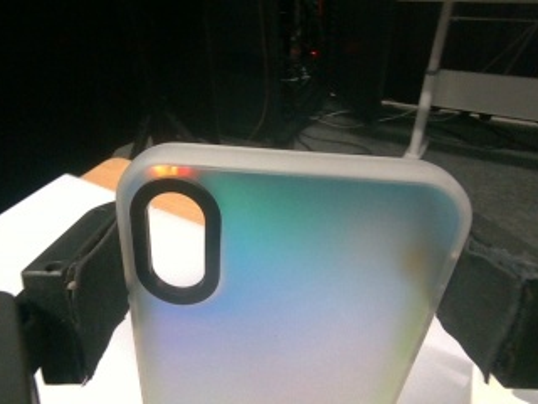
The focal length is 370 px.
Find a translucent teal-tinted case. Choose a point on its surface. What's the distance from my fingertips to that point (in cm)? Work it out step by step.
Where the fingertips would meet: pixel (266, 222), depth ~ 11.2 cm
Translucent teal-tinted case: pixel (296, 325), depth ~ 8.2 cm
Forward = object depth - fingertip depth = 8.2 - 11.2 = -3.0 cm
Right of the fingertips ~ 0.4 cm
Down from the fingertips ~ 2.2 cm
Straight-line distance = sqrt(forward**2 + right**2 + down**2) = sqrt((-3.0)**2 + 0.4**2 + 2.2**2) = 3.7 cm
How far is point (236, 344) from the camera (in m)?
0.09
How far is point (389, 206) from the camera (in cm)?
6.9
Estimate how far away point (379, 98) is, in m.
1.53
